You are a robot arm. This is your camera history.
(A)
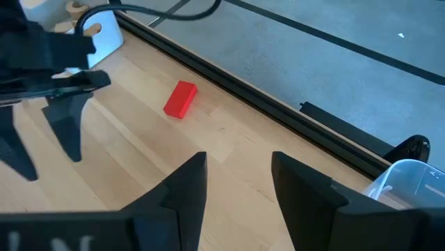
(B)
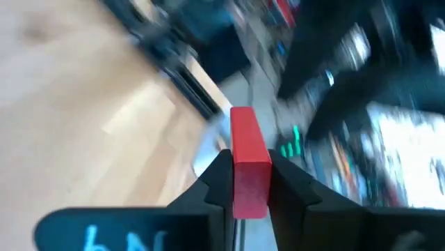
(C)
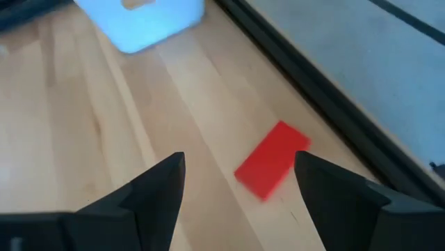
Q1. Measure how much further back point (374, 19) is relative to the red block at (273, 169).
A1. ~114.2 centimeters

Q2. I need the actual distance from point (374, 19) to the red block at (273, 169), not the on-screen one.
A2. ~157.5 centimeters

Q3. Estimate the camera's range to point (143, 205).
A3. ~6.1 centimeters

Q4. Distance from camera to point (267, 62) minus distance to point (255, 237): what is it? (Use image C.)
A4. ~7.4 centimeters

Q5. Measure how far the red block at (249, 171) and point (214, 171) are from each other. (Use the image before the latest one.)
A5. ~1.5 centimeters

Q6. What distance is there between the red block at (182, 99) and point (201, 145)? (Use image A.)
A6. ~8.4 centimeters

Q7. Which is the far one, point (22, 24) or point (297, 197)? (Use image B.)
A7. Point (22, 24)

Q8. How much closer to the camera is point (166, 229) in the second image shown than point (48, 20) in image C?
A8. 32.1 centimeters

